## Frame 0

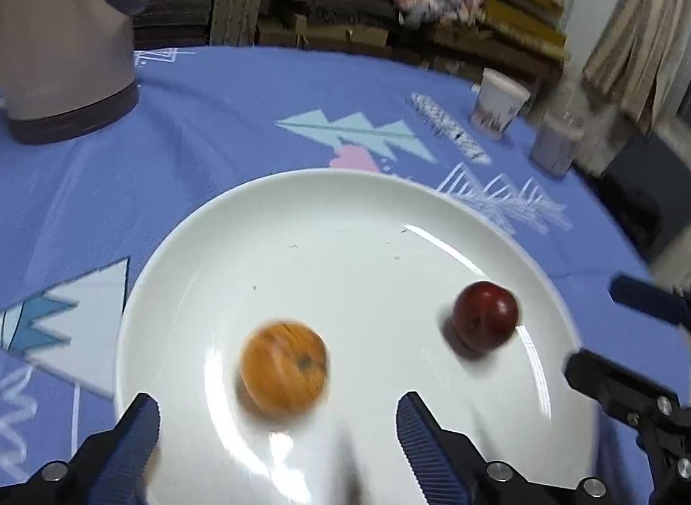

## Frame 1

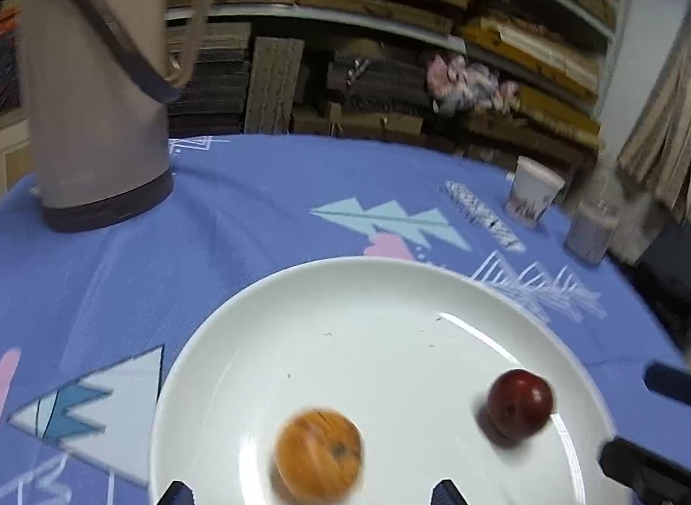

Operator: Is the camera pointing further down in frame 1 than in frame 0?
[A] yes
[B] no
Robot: [B]
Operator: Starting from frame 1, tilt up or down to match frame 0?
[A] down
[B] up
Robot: [A]
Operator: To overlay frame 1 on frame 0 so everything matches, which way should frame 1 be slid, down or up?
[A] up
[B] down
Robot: [A]
